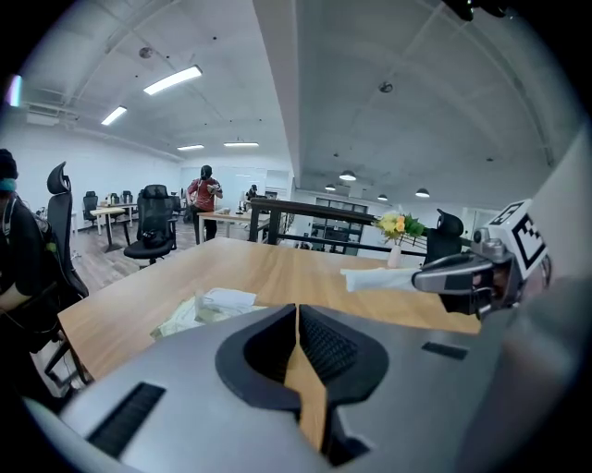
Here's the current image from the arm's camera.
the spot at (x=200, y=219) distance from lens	5.8 feet
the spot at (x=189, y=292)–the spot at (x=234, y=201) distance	18.1 feet
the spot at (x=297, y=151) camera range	8.5 feet
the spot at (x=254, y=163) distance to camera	16.3 feet
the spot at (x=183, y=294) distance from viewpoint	0.9 feet
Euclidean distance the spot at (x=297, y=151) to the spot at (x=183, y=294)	9.8 feet
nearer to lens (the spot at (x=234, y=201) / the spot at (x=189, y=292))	the spot at (x=189, y=292)
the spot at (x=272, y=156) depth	15.3 feet
